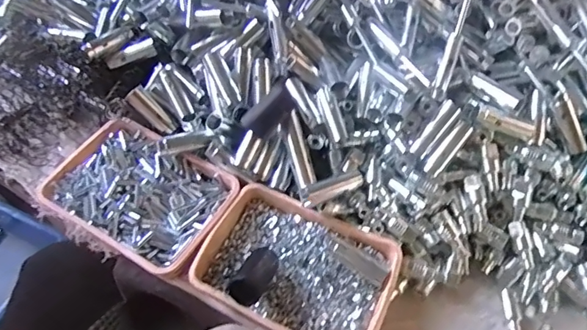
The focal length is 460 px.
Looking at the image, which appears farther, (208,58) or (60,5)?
(60,5)

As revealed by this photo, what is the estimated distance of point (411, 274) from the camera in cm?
50.1

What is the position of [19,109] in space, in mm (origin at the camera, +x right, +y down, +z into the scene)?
(-373, -76, 648)

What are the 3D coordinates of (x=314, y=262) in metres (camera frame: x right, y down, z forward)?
(0.025, 0.109, 0.520)

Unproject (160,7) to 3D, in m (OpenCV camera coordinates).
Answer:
(-0.169, -0.202, 0.589)

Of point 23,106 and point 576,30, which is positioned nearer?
point 576,30

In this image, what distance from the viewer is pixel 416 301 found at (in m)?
0.517

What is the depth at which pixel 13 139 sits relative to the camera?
617mm

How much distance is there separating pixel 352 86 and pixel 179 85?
0.735ft

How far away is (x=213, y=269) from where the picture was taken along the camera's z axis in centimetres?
51.7

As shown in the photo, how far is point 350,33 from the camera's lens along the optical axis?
574 mm

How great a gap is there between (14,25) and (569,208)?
0.781m

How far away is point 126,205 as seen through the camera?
0.539 meters

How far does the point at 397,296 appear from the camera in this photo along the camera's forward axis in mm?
509

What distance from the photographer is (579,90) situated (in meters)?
0.518

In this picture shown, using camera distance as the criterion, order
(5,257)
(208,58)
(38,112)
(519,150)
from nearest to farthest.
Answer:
(519,150), (208,58), (38,112), (5,257)

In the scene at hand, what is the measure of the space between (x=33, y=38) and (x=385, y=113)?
0.497m

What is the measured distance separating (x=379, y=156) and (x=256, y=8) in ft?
0.803

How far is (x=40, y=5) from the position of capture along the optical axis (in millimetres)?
650

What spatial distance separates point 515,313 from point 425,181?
0.170 metres

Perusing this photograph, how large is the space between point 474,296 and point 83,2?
0.643 meters

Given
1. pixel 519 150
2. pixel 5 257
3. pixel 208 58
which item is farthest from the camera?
pixel 5 257
